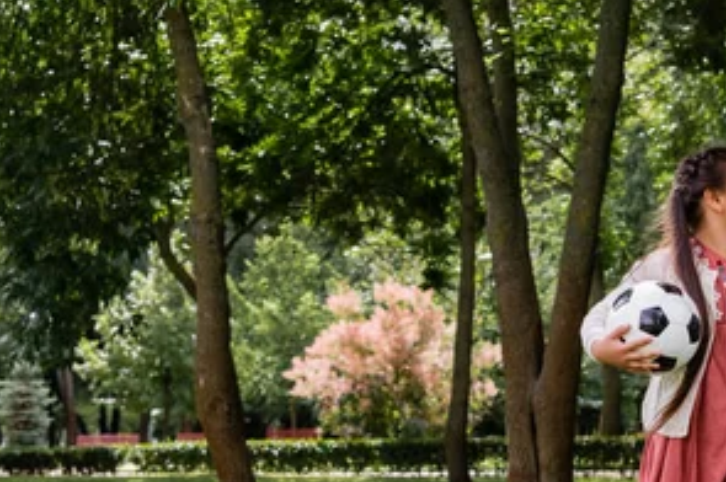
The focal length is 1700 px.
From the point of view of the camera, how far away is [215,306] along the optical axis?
1974 centimetres

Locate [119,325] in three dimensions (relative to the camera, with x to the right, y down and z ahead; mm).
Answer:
(-8695, 3059, 61715)

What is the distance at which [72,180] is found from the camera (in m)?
23.8

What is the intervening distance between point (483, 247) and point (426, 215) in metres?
22.5

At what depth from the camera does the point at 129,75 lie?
23.1m

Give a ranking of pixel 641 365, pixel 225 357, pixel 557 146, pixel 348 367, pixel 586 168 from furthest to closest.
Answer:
1. pixel 348 367
2. pixel 557 146
3. pixel 225 357
4. pixel 586 168
5. pixel 641 365

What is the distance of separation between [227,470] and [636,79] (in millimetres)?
15666

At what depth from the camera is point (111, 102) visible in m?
22.4

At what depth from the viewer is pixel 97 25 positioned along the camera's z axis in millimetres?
20507

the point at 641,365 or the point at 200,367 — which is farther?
the point at 200,367

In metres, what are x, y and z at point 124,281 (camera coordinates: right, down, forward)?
(-3.66, 0.63, 26.56)

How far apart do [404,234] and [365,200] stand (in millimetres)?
1026

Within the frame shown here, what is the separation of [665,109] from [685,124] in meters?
0.76

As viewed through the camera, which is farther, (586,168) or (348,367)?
(348,367)

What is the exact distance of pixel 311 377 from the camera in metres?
48.6

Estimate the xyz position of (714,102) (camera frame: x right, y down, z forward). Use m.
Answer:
(6.44, -2.56, 30.94)

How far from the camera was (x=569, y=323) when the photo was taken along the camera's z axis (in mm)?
16093

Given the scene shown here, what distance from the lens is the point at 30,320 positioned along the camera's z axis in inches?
1146

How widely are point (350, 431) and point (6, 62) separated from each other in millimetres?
30692

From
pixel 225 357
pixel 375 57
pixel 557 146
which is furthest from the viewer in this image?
pixel 557 146

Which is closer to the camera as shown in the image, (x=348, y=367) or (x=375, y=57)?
(x=375, y=57)

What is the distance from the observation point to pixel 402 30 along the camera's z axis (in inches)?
940

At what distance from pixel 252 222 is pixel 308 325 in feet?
104
